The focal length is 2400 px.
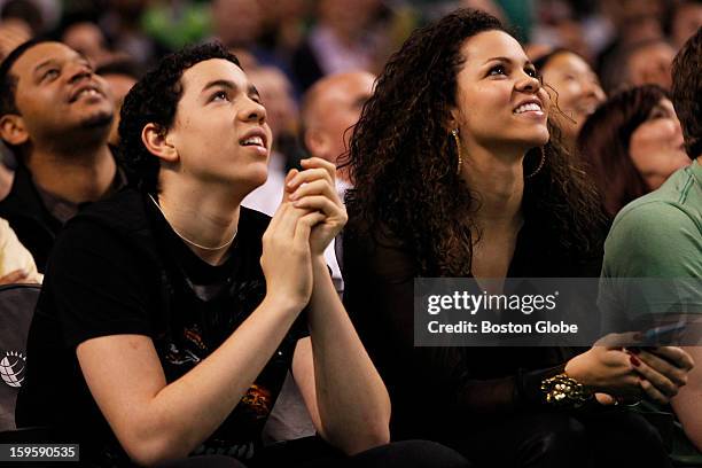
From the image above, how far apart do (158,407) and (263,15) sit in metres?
9.71

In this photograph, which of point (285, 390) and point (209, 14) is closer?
point (285, 390)

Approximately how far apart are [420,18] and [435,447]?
9.78 meters

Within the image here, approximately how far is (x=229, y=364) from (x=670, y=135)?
3164mm

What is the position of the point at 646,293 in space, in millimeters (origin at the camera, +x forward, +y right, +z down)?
(4840, 595, 119)

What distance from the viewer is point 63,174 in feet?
23.1

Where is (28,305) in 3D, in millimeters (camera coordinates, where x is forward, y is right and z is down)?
(5109, -687, 152)

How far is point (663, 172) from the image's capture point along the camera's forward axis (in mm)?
7059

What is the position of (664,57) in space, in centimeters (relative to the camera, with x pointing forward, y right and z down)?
(1043, 136, -76)

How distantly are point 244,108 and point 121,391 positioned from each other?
2.87 feet

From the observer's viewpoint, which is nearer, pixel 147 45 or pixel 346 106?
pixel 346 106

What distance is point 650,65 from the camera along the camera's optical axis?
10305mm

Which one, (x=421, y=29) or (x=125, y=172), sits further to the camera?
(x=125, y=172)

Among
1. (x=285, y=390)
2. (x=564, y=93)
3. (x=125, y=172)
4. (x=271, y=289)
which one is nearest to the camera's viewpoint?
(x=271, y=289)

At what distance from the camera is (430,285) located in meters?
5.11

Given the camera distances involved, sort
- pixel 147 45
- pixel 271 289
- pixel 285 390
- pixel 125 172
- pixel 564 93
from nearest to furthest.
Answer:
pixel 271 289, pixel 285 390, pixel 125 172, pixel 564 93, pixel 147 45

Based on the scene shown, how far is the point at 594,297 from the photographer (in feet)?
17.7

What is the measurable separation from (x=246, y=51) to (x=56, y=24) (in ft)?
3.56

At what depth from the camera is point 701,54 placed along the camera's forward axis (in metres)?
5.26

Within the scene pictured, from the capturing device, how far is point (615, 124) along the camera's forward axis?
23.6 feet

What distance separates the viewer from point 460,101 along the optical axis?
5.54 metres

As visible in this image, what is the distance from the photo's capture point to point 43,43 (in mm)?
7391

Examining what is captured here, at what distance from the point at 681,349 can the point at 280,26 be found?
9.66 m
